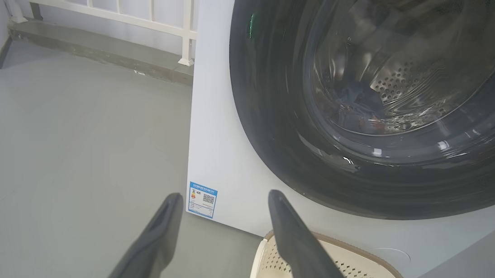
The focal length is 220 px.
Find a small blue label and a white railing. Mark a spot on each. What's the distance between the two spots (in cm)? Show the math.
Small blue label: pixel (202, 195), depth ≈ 50.2 cm
White railing: pixel (188, 34), depth ≈ 95.7 cm
Difference across the image ≈ 64.3 cm
Depth difference = 95.7 - 50.2 = 45.5 cm
Distance = sqrt(difference across the image^2 + depth difference^2) = sqrt(64.3^2 + 45.5^2) = 78.8 cm
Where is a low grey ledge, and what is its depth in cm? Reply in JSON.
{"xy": [154, 63], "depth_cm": 100.8}
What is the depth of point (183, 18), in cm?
91.7
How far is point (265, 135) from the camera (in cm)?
33.2
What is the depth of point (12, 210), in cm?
49.2
